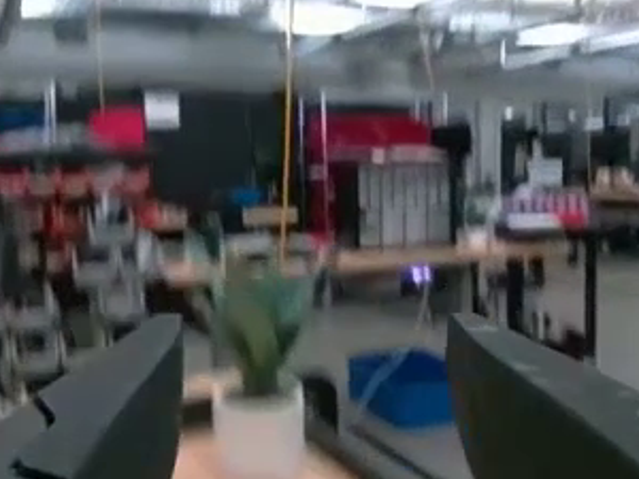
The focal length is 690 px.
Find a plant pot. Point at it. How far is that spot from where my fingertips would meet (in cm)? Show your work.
Where the fingertips would meet: at (313, 340), depth ≈ 10.9 cm
Plant pot: at (258, 422), depth ≈ 67.6 cm
Forward = object depth - fingertip depth = 67.6 - 10.9 = 56.7 cm
Right of the fingertips ≈ 0.2 cm
Down from the fingertips ≈ 17.8 cm
Straight-line distance = sqrt(forward^2 + right^2 + down^2) = sqrt(56.7^2 + 0.2^2 + 17.8^2) = 59.4 cm
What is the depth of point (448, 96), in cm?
554.3
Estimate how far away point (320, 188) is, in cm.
461.3
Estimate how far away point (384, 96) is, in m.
5.457
